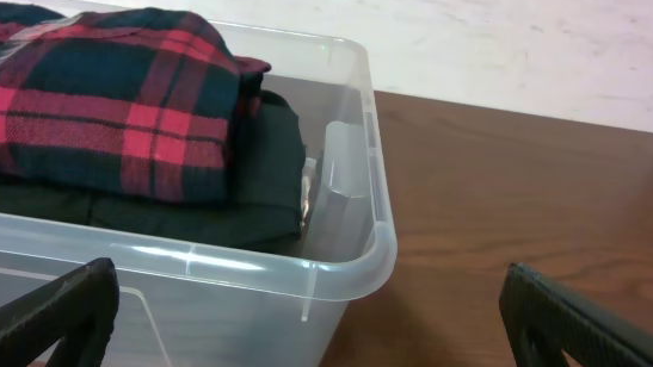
In this picture, the container at pixel column 223, row 306 is left of the gripper or right?
Left
Determine the vertical component, in the gripper camera image, of the container at pixel column 223, row 306's offset from the gripper's pointing line. Say it as you would aloud.
Down six centimetres
how much to nudge the hand left or right for the plaid shirt at pixel column 102, row 106
Say it as you would aloud.
Left ten centimetres
Along the gripper's pointing direction, would the dark garment at pixel column 253, row 224 lie beyond a 18 centimetres advance? Reply YES or NO.
NO
What's the range from the camera to the plaid shirt at pixel column 102, row 106? Say it as you would aloud.
Eighteen centimetres
Left or right of the claw is the dark garment at pixel column 253, row 224?
Left
In its own camera frame, must the tool tip rise or drop to point straight at the plaid shirt at pixel column 102, row 106?
Up
